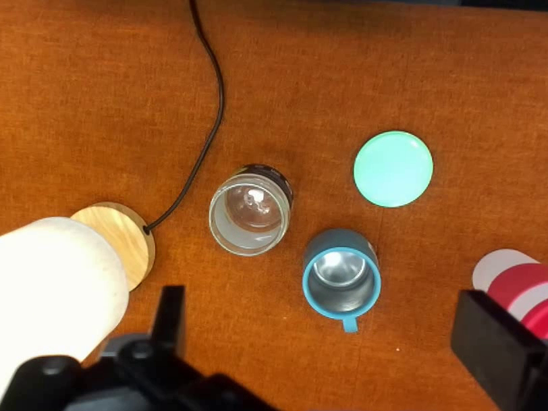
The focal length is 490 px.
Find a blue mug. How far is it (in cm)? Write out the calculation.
Position in the image: (341, 304)
Opposite edges: (316, 311), (365, 238)
Apparent size = √((365 − 316)² + (311 − 238)²) = 88 px
Actual size ≈ 9.9 cm
Depth = focal length × actual size / apparent size = 490 × 9.9 / 88 = 55.1 cm
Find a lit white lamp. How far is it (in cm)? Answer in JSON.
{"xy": [3, 317], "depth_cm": 36.1}
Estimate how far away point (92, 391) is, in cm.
10.9
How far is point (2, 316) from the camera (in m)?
0.360
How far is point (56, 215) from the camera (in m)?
0.678
